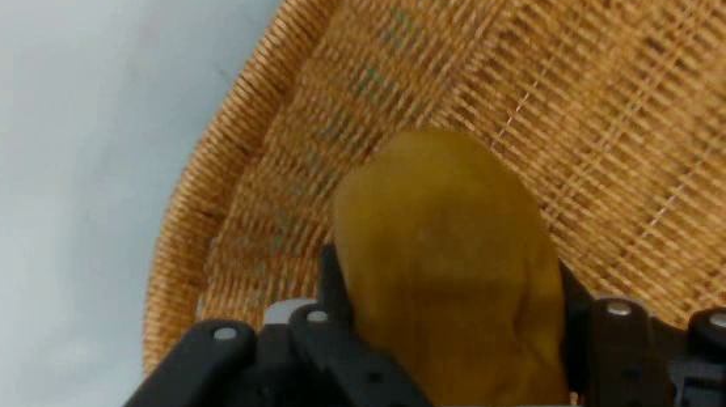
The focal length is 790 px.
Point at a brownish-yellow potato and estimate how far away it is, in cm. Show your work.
Pixel: (451, 261)
Opposite edges: (348, 290), (557, 255)
Span in pixels = sqrt((557 - 348)**2 + (290 - 255)**2) = 212 px
Actual span ~ 4.4 cm
Distance from the camera = focal length * actual span / span in pixels = 790 * 4.4 / 212 = 16.4 cm
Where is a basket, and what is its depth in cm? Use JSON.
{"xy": [281, 141], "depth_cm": 28.8}
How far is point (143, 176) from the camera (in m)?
0.367
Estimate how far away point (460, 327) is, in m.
0.150
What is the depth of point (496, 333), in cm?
14.9
